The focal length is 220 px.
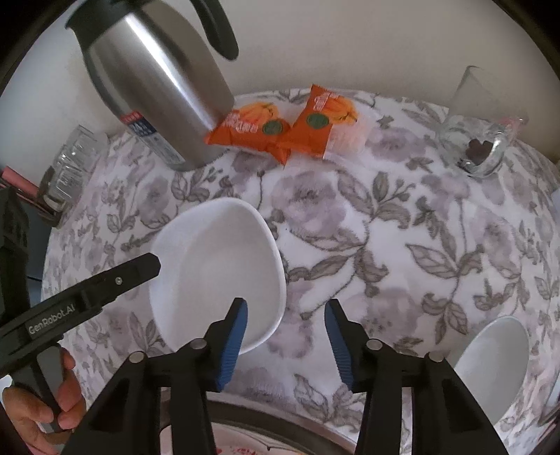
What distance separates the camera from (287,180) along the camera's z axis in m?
0.211

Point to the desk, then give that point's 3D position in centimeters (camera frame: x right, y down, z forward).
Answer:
[385, 224], at (9.3, -2.1, 18.1)

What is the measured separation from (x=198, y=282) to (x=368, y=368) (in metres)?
0.170

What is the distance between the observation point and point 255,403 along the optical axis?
0.356ft

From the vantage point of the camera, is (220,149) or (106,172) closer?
(220,149)

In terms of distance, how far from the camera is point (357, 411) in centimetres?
14.2

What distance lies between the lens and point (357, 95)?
0.228 meters

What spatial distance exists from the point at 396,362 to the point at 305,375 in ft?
0.410

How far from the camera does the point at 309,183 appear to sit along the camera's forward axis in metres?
0.204

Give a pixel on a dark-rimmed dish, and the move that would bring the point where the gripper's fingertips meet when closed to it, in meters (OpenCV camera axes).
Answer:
(280, 420), offset (-0.003, 0.073, -0.026)

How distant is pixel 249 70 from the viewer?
0.803ft

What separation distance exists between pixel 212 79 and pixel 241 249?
184 millimetres

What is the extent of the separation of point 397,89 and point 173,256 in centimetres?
37.1

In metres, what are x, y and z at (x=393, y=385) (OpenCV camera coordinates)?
(0.034, 0.043, 0.051)

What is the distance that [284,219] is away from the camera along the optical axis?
0.201 metres

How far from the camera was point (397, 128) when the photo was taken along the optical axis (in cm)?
20.5

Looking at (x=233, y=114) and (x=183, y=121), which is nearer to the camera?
(x=183, y=121)

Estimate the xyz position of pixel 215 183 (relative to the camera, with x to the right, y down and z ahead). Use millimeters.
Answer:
(-79, -73, 231)

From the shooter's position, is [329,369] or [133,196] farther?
[133,196]
